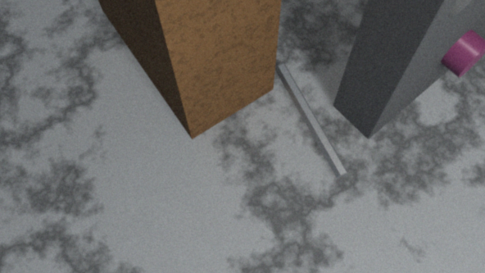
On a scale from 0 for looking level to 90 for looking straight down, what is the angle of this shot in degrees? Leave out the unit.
67
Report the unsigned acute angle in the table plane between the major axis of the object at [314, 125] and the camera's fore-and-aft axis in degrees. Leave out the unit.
23
